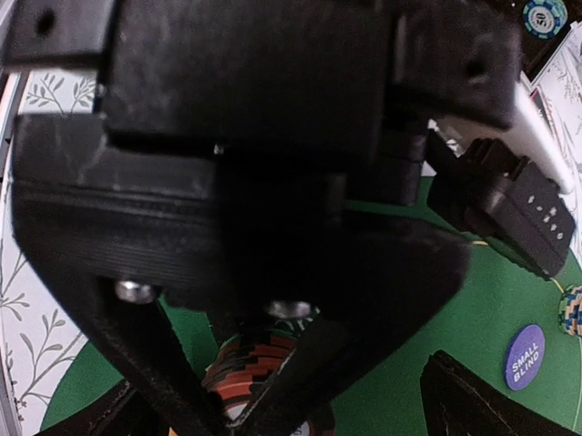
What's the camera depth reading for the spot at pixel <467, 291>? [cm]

15.0 centimetres.

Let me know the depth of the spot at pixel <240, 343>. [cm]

The camera is 9.3 centimetres from the spot at pixel <240, 343>.

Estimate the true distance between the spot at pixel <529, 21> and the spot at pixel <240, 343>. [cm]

Straight line: 34.3 centimetres.

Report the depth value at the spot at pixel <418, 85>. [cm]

Its depth is about 2.7 centimetres.

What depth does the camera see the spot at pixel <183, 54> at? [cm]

The camera is 2.4 centimetres from the spot at pixel <183, 54>.

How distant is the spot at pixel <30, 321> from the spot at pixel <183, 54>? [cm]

About 15.0 centimetres, straight-line.

